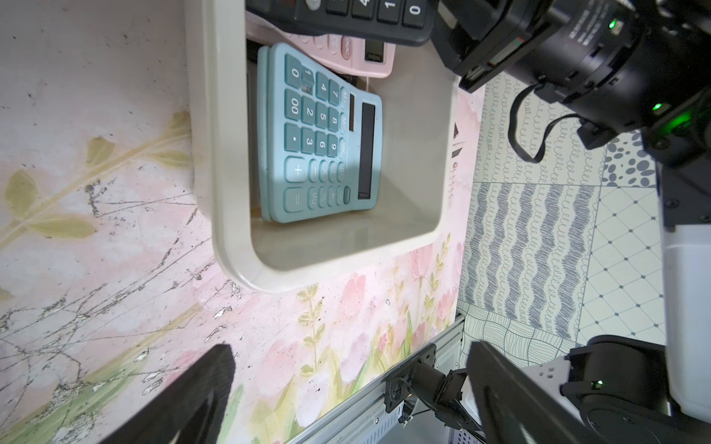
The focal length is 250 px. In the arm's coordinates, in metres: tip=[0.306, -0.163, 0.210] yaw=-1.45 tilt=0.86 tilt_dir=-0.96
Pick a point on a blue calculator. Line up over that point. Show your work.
Blue calculator: pixel (319, 134)
Spot straight below the gripper: (200, 259)
Error right in the picture ≈ 0.071 m
Error up in the picture ≈ 0.103 m
Picture right, in the arm's axes = (cos(yaw), sin(yaw)) = (cos(-1.45), sin(-1.45)) = (0.121, -0.993)
Picture up, in the arm's axes = (-sin(yaw), cos(yaw)) = (0.993, 0.121)
Move = error right × picture right + error up × picture up = 0.071 × (0.121, -0.993) + 0.103 × (0.993, 0.121) = (0.111, -0.058) m
Target = tip + move = (0.306, -0.163) + (0.111, -0.058) = (0.417, -0.221) m
Distance to move = √(0.111² + (-0.058)²) = 0.125 m
Lined up already (within 0.02 m)? 0.125 ≥ 0.02, so no
